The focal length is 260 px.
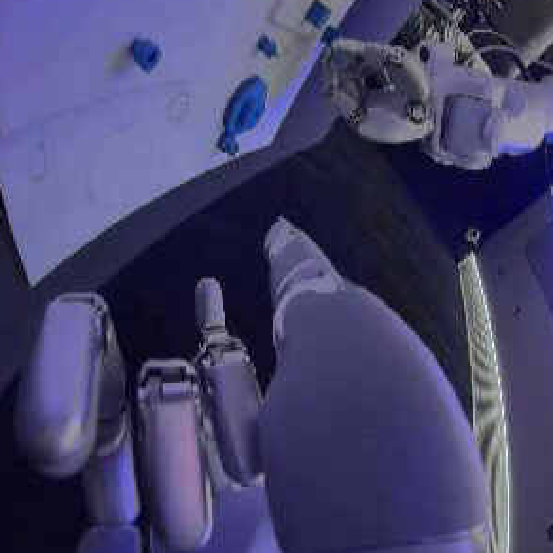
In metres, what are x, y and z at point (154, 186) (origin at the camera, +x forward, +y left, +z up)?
(0.241, 0.122, 0.076)

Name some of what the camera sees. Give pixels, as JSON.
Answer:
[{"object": "board", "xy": [118, 52]}]

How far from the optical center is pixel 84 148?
5.43 inches

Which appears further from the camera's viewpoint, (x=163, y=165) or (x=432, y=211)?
(x=432, y=211)

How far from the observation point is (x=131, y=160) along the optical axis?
0.19 metres

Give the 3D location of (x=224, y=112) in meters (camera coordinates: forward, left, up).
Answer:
(0.264, 0.056, 0.146)

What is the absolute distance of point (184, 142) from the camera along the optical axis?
9.50 inches

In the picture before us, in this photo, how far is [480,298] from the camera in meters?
1.90

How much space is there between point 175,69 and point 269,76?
0.509 ft

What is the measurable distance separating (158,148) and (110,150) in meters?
0.05

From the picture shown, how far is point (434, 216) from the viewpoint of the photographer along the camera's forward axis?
2.46m

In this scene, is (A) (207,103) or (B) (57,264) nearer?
(B) (57,264)

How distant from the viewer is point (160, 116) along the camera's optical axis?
186mm

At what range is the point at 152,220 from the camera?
0.30m

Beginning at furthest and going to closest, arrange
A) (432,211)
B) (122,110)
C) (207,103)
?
(432,211)
(207,103)
(122,110)

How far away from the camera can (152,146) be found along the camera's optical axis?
8.01 inches

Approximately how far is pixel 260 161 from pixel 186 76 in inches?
12.85

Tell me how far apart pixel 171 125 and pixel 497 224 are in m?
3.20
